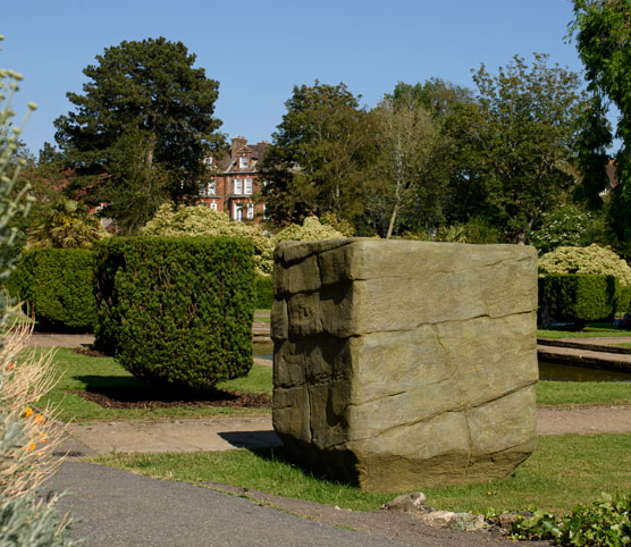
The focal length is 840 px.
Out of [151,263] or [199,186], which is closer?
[151,263]

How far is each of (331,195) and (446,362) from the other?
1894 inches

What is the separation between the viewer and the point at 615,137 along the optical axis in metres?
27.2

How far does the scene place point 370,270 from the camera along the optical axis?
6.79m

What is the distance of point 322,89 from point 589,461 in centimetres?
5005

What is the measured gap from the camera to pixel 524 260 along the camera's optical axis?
759 centimetres

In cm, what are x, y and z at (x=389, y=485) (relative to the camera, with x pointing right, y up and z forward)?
(63, -179, 708)

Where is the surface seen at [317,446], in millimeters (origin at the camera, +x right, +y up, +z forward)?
(16, -1506, 7315)

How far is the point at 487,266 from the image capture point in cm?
740

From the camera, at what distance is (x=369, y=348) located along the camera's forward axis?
678cm

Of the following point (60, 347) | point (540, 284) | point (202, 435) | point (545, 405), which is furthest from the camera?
point (540, 284)

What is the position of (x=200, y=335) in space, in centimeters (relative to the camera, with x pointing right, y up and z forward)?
(-151, -81, 1114)

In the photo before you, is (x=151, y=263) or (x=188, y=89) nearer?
(x=151, y=263)

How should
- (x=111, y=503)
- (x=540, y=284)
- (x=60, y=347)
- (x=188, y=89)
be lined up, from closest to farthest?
(x=111, y=503)
(x=60, y=347)
(x=540, y=284)
(x=188, y=89)

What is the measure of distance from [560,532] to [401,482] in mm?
1782

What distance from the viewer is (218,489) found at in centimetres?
687

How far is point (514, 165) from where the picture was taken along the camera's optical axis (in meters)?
51.0

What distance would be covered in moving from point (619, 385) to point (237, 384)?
6741 mm

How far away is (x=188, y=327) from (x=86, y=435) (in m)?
2.22

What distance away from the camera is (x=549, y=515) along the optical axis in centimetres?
588

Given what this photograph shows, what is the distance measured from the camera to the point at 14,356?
3817mm

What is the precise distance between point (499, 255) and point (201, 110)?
53.7 m

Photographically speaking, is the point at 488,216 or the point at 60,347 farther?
the point at 488,216
